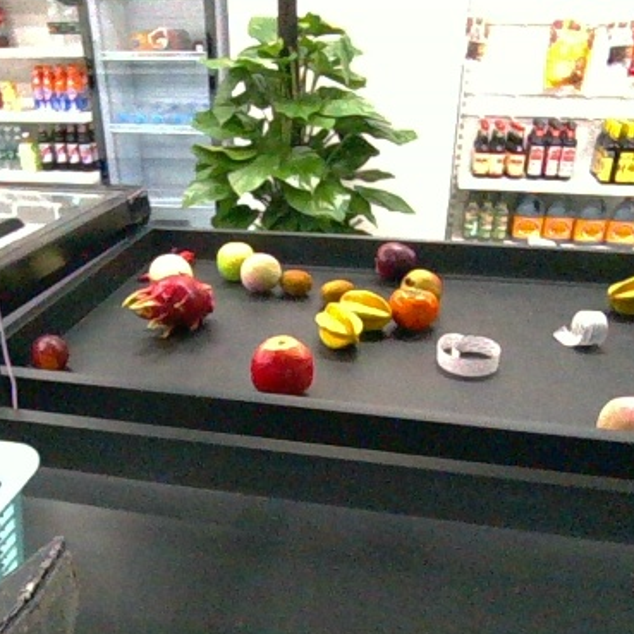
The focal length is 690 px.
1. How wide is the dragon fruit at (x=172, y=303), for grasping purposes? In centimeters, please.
approximately 10.7 cm
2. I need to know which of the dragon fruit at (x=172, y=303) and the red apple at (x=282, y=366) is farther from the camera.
the dragon fruit
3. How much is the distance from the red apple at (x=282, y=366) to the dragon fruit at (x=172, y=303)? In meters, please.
approximately 0.293 m
